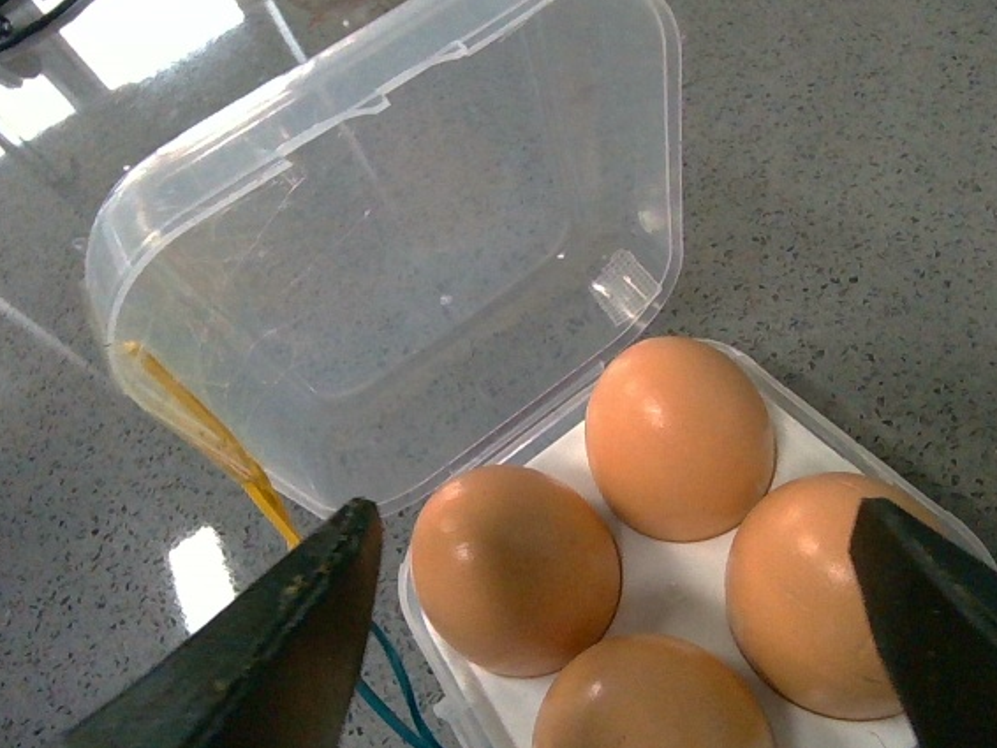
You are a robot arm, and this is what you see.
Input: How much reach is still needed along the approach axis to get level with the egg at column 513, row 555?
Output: For the fingertips to be even with the egg at column 513, row 555, the arm must advance 17 mm.
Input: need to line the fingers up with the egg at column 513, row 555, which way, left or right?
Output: Relative to the end effector, the egg at column 513, row 555 falls on the left.
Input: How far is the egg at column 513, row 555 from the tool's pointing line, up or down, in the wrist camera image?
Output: Measured in the wrist cam image, the egg at column 513, row 555's vertical distance from the end effector's aim line is 25 mm down.
